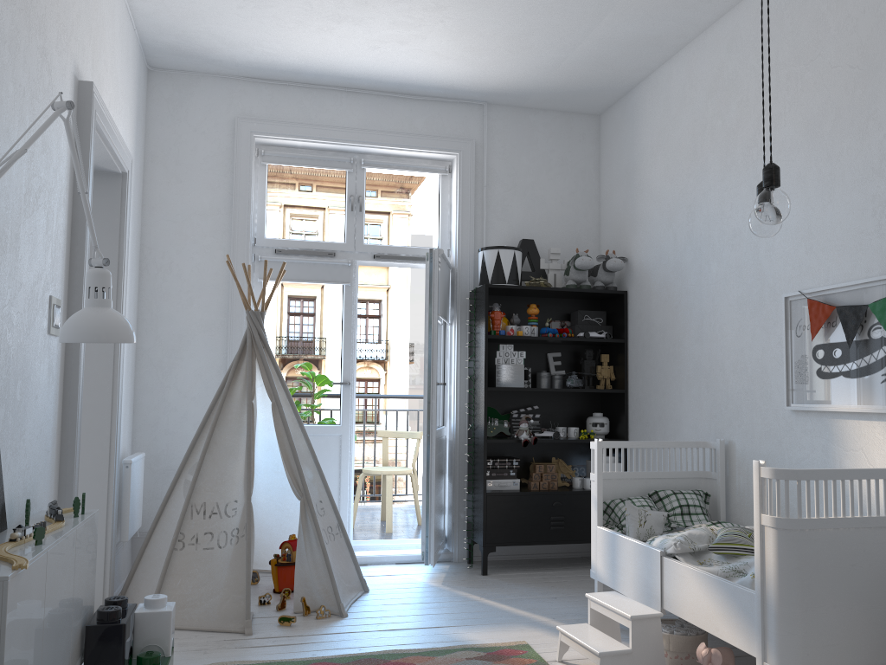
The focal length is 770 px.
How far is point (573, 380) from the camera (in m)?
4.696
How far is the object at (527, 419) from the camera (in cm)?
477.8
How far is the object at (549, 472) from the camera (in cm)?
475.5
